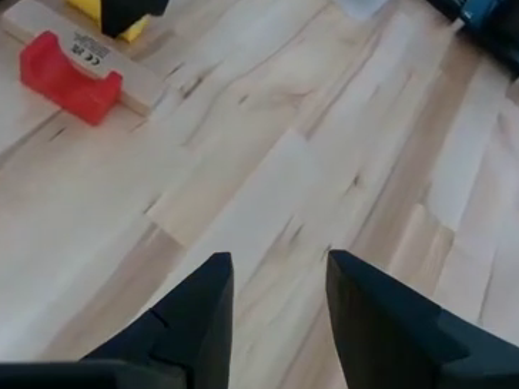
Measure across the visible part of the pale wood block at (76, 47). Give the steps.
True span ≈ 12.5 cm
Edge pixels: (10, 7), (158, 98)
Span in the image = √((158 - 10)² + (98 - 7)²) = 174 px
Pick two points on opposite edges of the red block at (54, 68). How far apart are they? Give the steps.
True span ≈ 6.6 cm
Edge pixels: (23, 49), (112, 104)
Span in the image = √((112 - 23)² + (104 - 49)²) = 105 px
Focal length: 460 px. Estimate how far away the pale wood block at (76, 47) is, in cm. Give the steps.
Distance from the camera = focal length × true span / span in the image = 460 × 12.5 / 174 = 33.0 cm
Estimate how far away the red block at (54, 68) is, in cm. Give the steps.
Distance from the camera = focal length × true span / span in the image = 460 × 6.6 / 105 = 28.9 cm
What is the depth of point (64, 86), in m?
0.315
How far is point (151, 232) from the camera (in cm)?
30.4
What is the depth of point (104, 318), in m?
0.270
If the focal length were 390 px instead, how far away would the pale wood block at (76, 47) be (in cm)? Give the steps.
Distance from the camera = focal length × true span / span in the image = 390 × 12.5 / 174 = 28.0 cm
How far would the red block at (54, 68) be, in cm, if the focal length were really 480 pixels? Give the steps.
Distance from the camera = focal length × true span / span in the image = 480 × 6.6 / 105 = 30.2 cm
